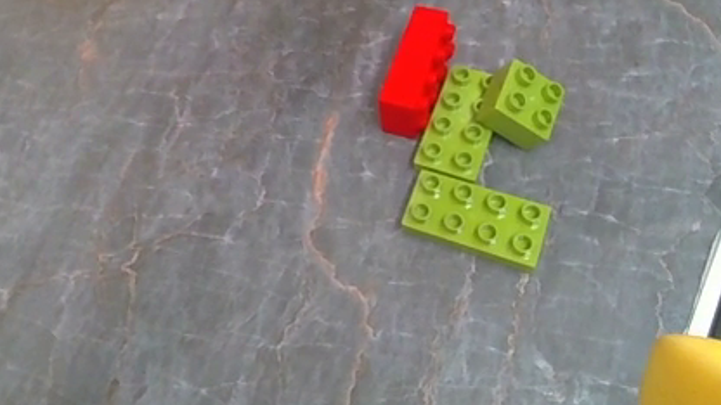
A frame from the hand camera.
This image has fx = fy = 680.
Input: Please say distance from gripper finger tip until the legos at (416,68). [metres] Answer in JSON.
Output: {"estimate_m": 0.267}
